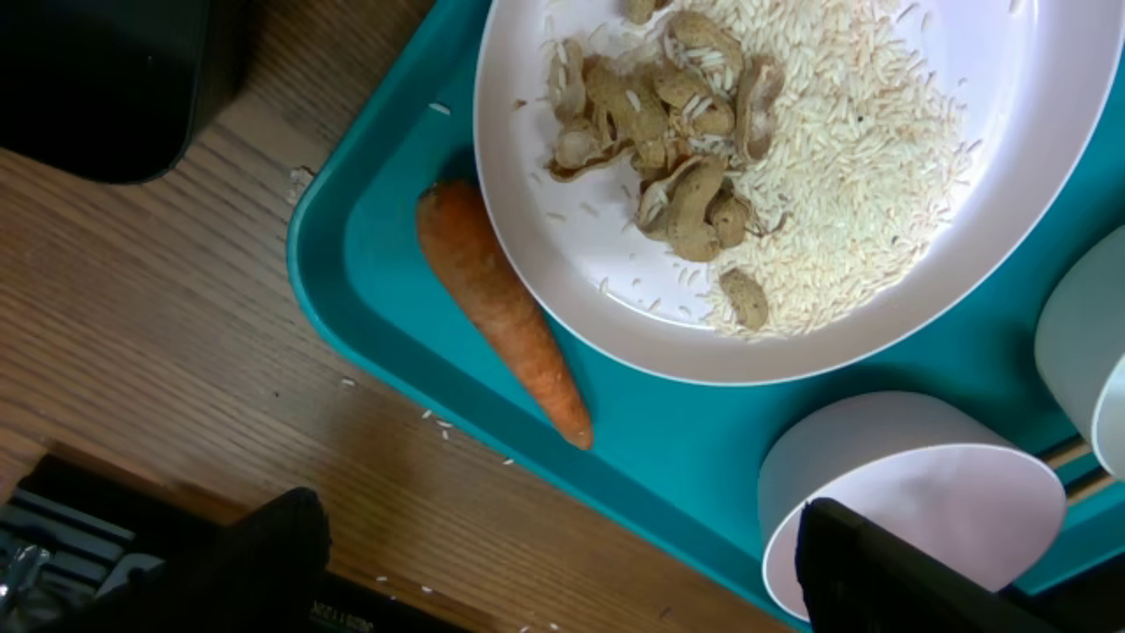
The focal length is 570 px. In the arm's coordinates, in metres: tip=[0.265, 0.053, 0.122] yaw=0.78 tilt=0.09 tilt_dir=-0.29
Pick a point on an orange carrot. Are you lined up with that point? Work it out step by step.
Orange carrot: pixel (479, 278)
Going straight down, the gripper lands at: (549, 240)
Offset right in the picture ≈ -0.023 m
Offset up in the picture ≈ -0.005 m
Picture right, in the arm's axes = (cos(yaw), sin(yaw)) = (cos(0.78), sin(0.78)) = (0.711, 0.703)
Picture up, in the arm's axes = (-sin(yaw), cos(yaw)) = (-0.703, 0.711)
Move = offset right × picture right + offset up × picture up = -0.023 × (0.711, 0.703) + (-0.005) × (-0.703, 0.711) = (-0.013, -0.020) m
Target = tip + move = (0.265, 0.053) + (-0.013, -0.020) = (0.252, 0.033) m
Length of the move = √((-0.013)² + (-0.020)²) = 0.024 m
Lined up (within 0.02 m)? 0.024 ≥ 0.02, so no
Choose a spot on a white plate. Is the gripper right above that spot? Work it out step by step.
White plate: pixel (1037, 55)
Going straight down, the gripper lands at: (549, 240)
Offset right in the picture ≈ 0.148 m
Offset up in the picture ≈ 0.060 m
Picture right, in the arm's axes = (cos(yaw), sin(yaw)) = (cos(0.78), sin(0.78)) = (0.711, 0.703)
Picture up, in the arm's axes = (-sin(yaw), cos(yaw)) = (-0.703, 0.711)
Move = offset right × picture right + offset up × picture up = 0.148 × (0.711, 0.703) + 0.060 × (-0.703, 0.711) = (0.063, 0.147) m
Target = tip + move = (0.265, 0.053) + (0.063, 0.147) = (0.328, 0.200) m
Length of the move = √(0.063² + 0.147²) = 0.160 m
Lined up (within 0.02 m)? 0.160 ≥ 0.02, so no
